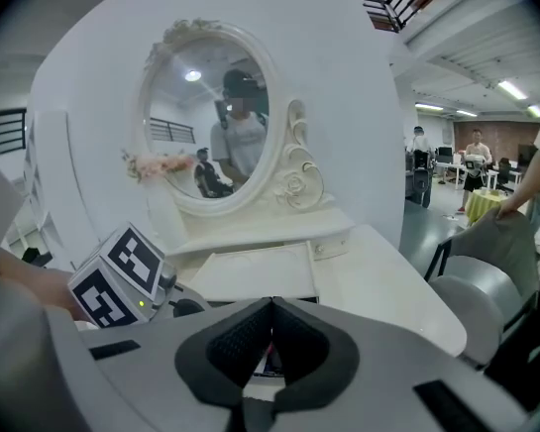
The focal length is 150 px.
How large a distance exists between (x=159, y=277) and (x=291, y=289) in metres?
0.177

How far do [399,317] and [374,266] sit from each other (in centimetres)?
13.8

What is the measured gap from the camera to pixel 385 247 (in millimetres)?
331

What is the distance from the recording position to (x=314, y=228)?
350mm

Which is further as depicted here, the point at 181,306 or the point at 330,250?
the point at 330,250

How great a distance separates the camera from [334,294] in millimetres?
257

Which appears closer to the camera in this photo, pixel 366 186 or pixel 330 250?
pixel 330 250

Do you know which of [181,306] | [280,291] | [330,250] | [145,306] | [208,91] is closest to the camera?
[145,306]

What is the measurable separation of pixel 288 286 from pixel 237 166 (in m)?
0.403

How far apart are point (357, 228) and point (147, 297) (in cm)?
53.3

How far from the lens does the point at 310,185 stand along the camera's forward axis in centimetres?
41.6

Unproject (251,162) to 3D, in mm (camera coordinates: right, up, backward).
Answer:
(-60, 170, -465)

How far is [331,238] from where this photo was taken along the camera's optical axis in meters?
0.338

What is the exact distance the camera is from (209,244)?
0.403 metres

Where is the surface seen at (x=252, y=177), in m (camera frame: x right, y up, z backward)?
(-0.052, 0.112, -0.432)

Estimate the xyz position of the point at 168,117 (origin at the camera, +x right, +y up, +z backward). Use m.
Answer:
(-0.367, 0.363, -0.435)

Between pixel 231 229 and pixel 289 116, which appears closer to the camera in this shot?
pixel 289 116

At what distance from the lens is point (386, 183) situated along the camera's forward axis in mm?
417

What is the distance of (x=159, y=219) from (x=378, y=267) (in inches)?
24.30

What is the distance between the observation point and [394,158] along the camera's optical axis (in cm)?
39.0

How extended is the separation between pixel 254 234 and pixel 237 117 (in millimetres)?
369

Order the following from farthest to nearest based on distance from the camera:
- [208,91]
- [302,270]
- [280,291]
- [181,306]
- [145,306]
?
1. [208,91]
2. [302,270]
3. [280,291]
4. [181,306]
5. [145,306]

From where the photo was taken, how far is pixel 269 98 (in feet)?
1.182
